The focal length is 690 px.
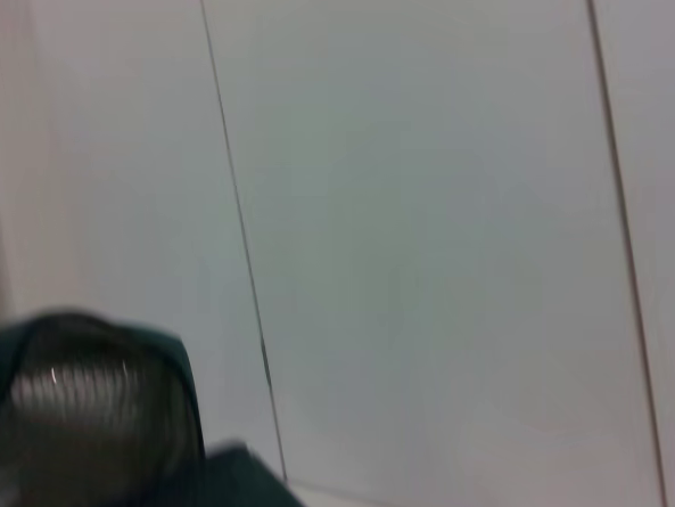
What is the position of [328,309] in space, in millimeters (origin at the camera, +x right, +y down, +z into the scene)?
(-8, 48, 594)

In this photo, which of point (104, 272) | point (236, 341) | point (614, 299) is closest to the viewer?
point (614, 299)

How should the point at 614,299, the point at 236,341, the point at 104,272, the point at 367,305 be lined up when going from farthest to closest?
the point at 104,272 → the point at 236,341 → the point at 367,305 → the point at 614,299

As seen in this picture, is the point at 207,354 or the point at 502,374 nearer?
the point at 502,374

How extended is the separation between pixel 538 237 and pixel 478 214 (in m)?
0.047

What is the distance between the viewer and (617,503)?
43.8 cm

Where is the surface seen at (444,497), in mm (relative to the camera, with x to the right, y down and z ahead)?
(83, 190, 539)

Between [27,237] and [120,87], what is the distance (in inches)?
13.76

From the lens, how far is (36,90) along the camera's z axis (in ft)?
3.021

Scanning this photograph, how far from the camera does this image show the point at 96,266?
86.4cm

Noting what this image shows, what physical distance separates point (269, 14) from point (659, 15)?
32.2cm

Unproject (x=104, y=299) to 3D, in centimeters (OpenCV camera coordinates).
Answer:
(-29.0, 5.7, 86.0)

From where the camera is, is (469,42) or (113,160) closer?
(469,42)

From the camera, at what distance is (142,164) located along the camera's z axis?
2.492 ft

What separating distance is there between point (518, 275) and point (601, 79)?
0.133 metres

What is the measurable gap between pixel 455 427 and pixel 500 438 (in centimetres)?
3.8

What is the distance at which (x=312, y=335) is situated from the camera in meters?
0.613

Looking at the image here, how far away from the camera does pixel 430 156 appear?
0.499 meters

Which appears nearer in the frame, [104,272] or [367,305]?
[367,305]

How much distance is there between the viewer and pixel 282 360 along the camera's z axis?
2.120ft

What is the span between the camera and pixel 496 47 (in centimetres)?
45.2

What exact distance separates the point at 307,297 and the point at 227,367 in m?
0.149

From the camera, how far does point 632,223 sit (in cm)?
40.8
